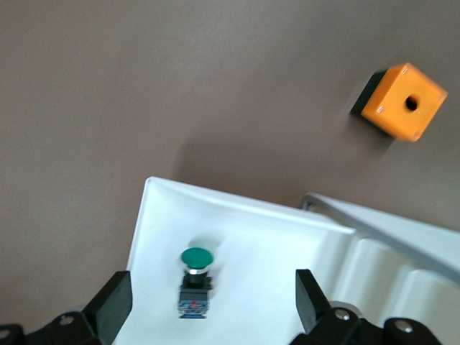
As pictured, is the green-capped button to the left or the right of the gripper fingers? -> left
which direction does the green-capped button need to be dragged to reach the orange box located at 405,102, right or left? -> right
To get the green-capped button to the orange box located at 405,102, which way does it have to go in the frame: down or up? -> up
